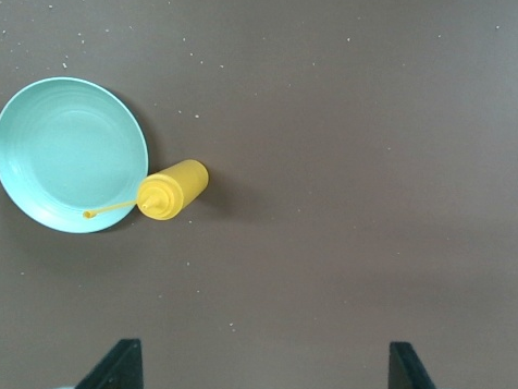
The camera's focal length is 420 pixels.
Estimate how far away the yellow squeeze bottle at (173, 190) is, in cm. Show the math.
Actual span ≈ 4.5 cm
Edge pixels: (159, 172), (186, 205)
Span in pixels = √((186 - 159)² + (205 - 172)²) = 43 px
Depth = focal length · actual span / span in pixels = 420 · 4.5 / 43 = 44.0 cm
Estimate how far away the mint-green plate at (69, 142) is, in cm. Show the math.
Actual span ≈ 19.5 cm
Edge pixels: (39, 221), (98, 86)
Span in pixels = √((98 - 39)² + (221 - 86)²) = 147 px
Depth = focal length · actual span / span in pixels = 420 · 19.5 / 147 = 55.7 cm
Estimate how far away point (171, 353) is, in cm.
61.5
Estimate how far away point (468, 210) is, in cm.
56.9
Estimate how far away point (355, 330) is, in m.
0.605
